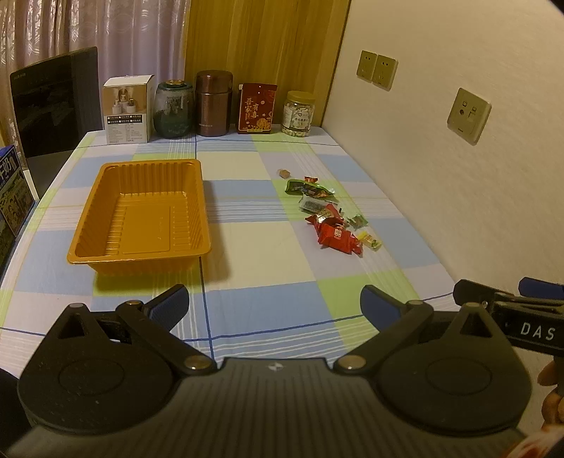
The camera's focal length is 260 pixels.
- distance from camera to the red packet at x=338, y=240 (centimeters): 45.9
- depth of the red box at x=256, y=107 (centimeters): 74.7
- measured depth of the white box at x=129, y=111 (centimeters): 60.0
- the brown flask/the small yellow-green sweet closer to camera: small yellow-green sweet
